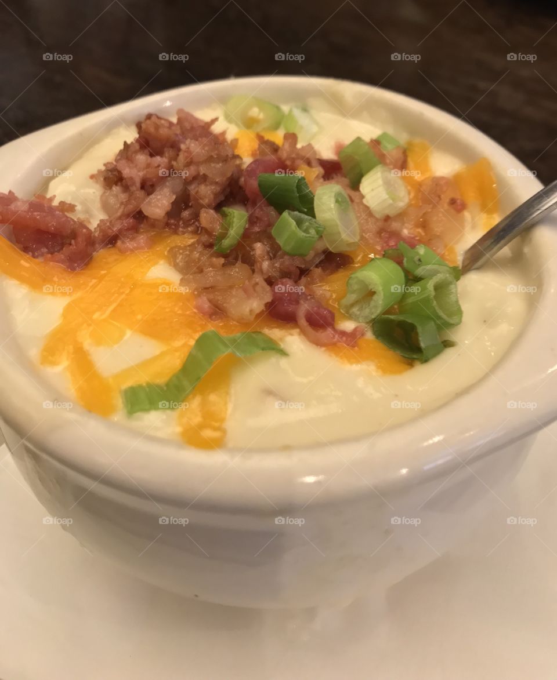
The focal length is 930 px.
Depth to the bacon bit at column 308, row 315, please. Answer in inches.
7 in
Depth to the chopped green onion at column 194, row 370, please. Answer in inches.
6 in
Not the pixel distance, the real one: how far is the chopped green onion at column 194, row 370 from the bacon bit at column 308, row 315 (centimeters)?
3 cm
